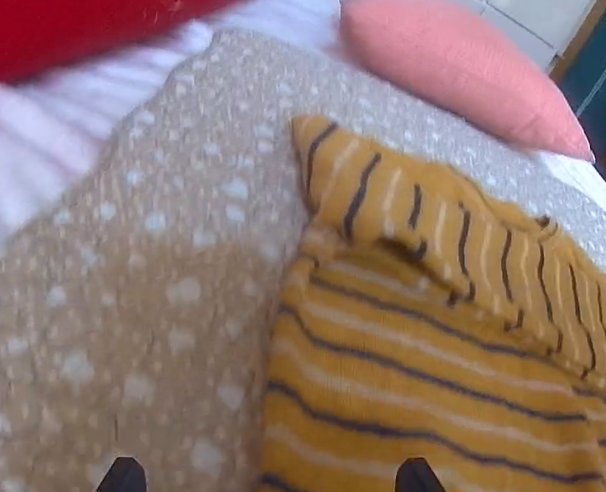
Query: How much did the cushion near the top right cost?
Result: Can't tell from the photo
Query: How much is the distance from the pink cushion at pixel 457,66 to point 417,153? Use inches. Just the number.
Result: 7.5
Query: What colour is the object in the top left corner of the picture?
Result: It is red.
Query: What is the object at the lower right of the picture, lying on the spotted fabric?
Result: A folded striped garment
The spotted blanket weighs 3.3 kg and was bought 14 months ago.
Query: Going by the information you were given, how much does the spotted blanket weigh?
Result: 3.3 kg
Query: Range to the pink cushion at pixel 457,66? Use inches. Just the number.
Result: 21.4
Query: What is the depth value of point 454,392? Use inches. Just the number.
Result: 8.7
